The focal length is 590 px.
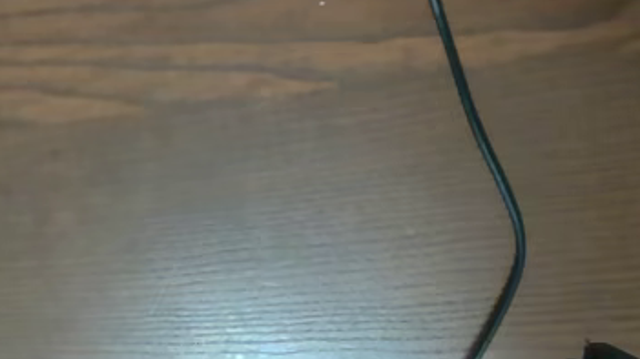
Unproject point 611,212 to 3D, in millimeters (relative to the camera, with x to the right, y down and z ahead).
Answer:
(144, 17, 311)

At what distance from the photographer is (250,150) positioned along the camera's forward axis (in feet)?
1.041

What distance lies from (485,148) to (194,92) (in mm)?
155

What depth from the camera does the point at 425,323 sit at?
1.045 feet

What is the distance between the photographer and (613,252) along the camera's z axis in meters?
0.312

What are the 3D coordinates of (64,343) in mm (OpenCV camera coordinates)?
(-149, 96, 328)

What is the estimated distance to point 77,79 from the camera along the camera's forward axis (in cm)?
31.9

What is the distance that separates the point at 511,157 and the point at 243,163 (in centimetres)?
13.8

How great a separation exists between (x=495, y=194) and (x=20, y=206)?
261 millimetres

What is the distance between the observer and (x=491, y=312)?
12.47 inches

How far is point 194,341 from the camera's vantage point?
12.78 inches

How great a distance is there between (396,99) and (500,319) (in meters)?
0.127

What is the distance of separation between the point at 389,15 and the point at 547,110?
9.2cm

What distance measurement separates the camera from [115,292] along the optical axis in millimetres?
325

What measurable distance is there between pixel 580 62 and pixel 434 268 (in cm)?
12.4

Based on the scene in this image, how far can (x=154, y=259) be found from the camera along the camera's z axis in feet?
1.060

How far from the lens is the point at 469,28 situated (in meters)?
0.309

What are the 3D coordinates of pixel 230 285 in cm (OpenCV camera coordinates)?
(-5.0, 5.8, 32.2)
